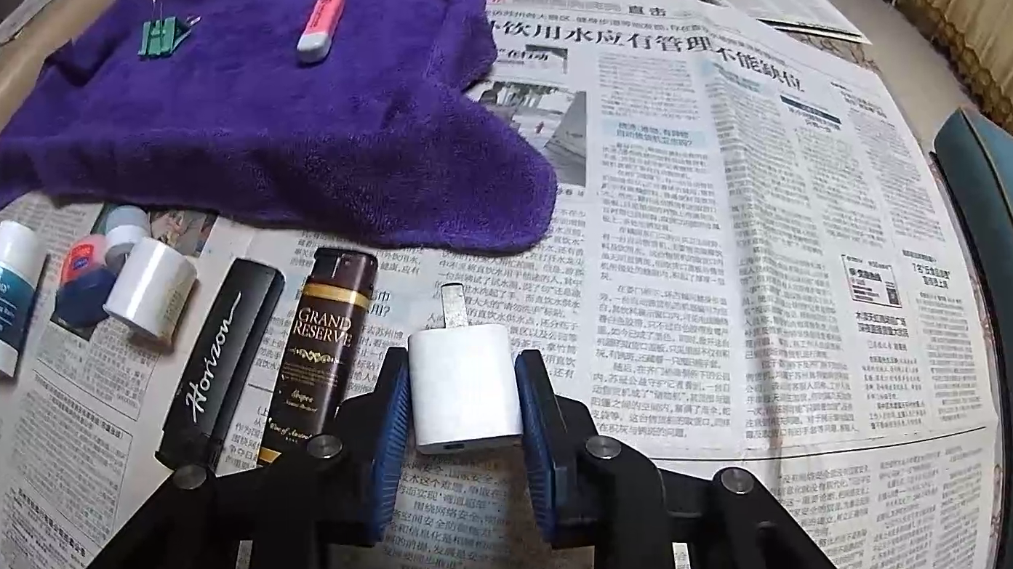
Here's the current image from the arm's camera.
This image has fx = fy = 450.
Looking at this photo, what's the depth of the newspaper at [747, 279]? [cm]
roughly 14.1 centimeters

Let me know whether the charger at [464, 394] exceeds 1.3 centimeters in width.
yes

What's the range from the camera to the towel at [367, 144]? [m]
roughly 0.134 meters

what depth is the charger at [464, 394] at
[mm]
roughly 98 millimeters

